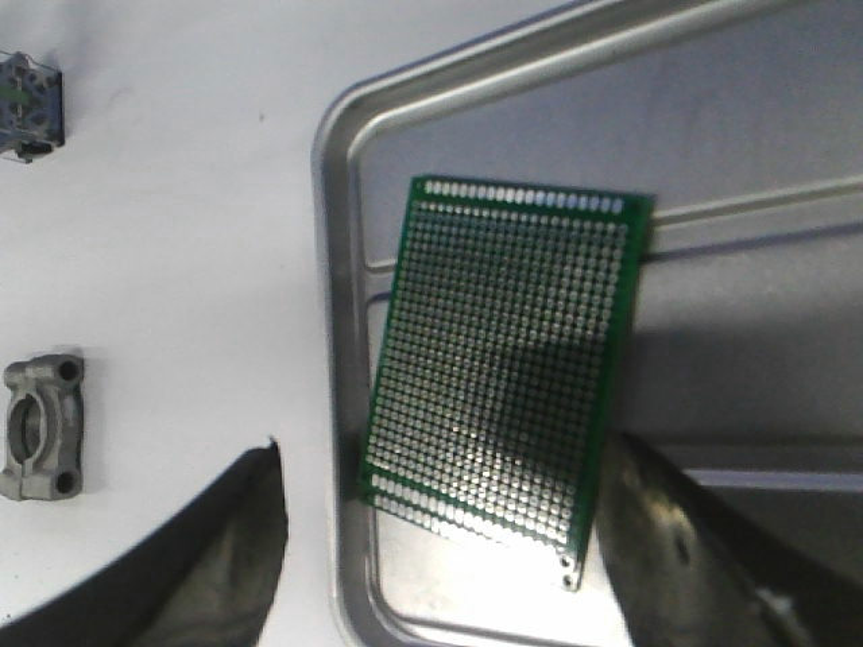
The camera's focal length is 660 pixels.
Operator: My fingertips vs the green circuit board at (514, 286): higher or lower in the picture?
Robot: Lower.
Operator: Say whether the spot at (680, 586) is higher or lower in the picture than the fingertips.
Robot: Lower.
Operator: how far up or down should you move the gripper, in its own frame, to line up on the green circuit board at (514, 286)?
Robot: 0.022 meters up.
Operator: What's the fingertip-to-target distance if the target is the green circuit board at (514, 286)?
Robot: 0.055 meters.
